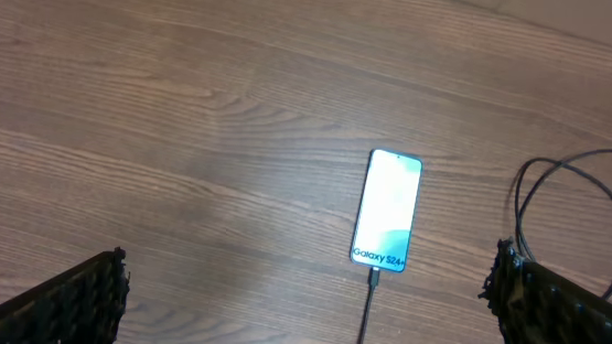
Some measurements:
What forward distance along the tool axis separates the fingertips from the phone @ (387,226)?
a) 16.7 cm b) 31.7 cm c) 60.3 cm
b) 31.7 cm
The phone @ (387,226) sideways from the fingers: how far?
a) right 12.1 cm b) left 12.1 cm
a) right 12.1 cm
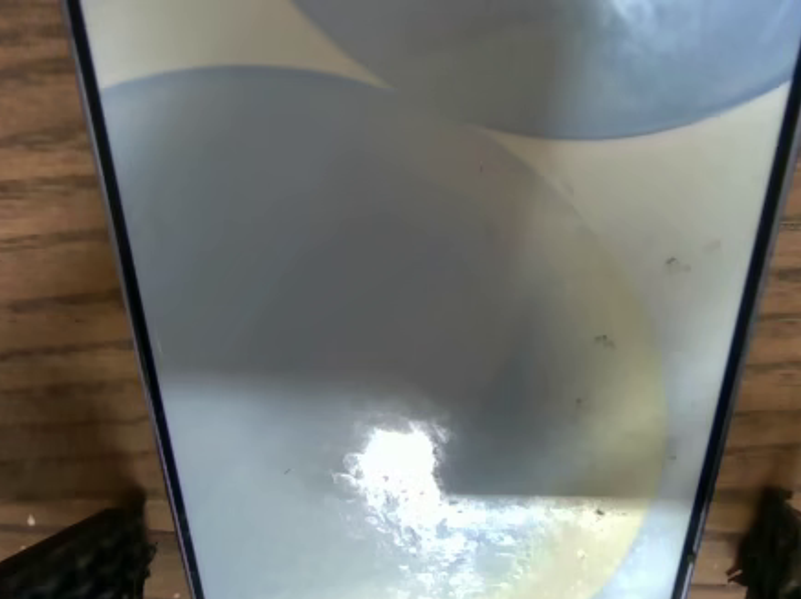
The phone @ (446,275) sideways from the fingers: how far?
Right 0.3 cm.
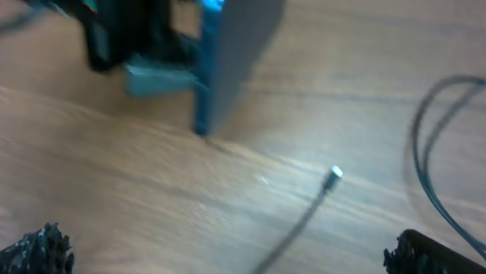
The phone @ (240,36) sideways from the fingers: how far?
Right 0.2 cm.
